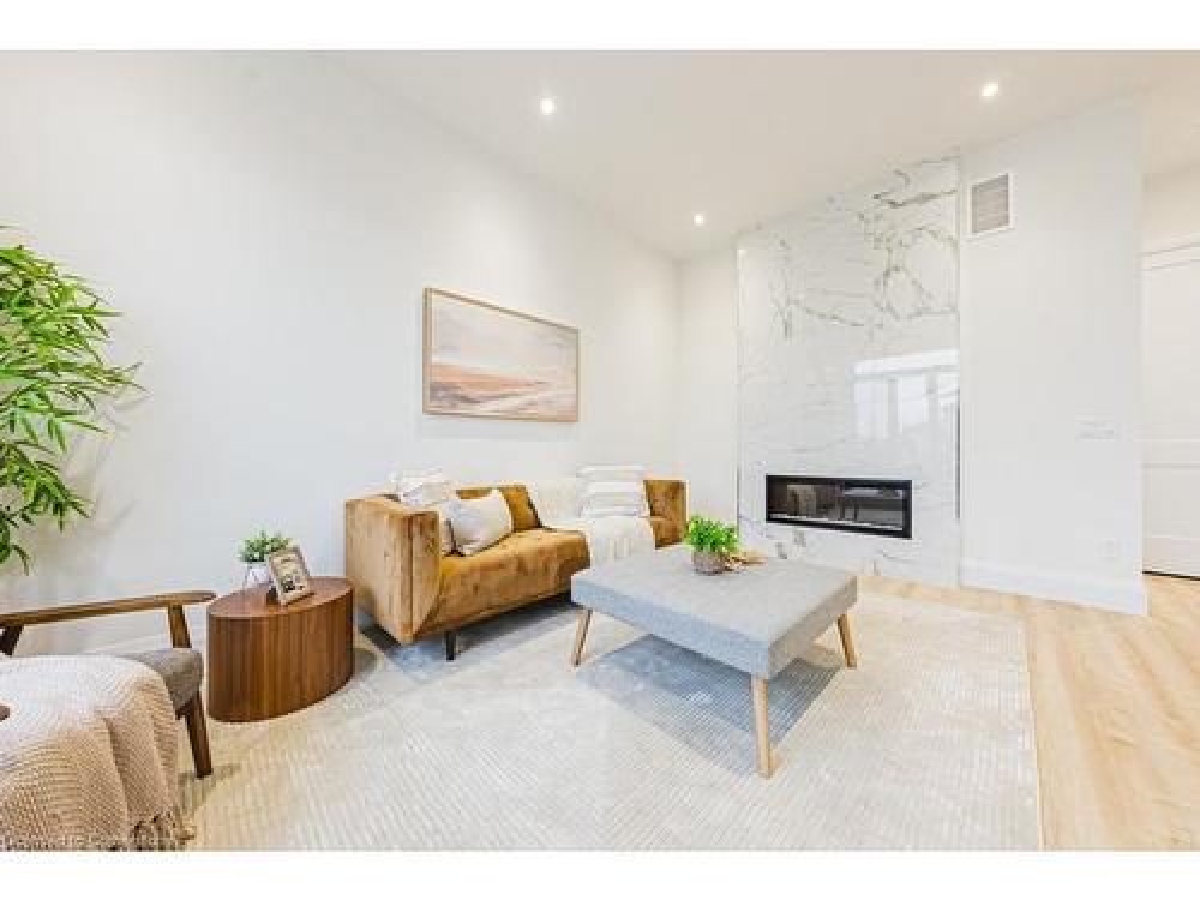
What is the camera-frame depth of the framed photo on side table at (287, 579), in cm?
178.3
